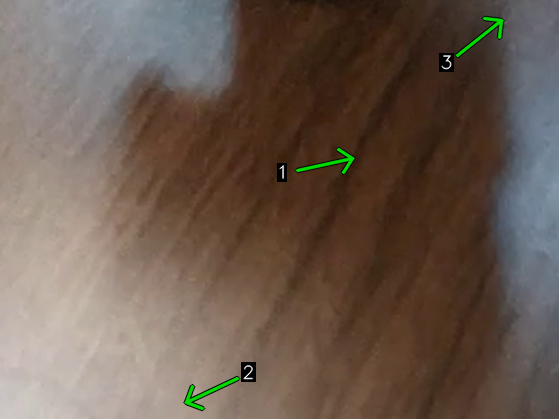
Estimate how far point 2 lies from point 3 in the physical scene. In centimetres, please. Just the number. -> 5.8
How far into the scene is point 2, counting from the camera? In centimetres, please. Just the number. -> 6.9
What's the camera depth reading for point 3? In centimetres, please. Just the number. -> 8.5
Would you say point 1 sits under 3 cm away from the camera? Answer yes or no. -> no
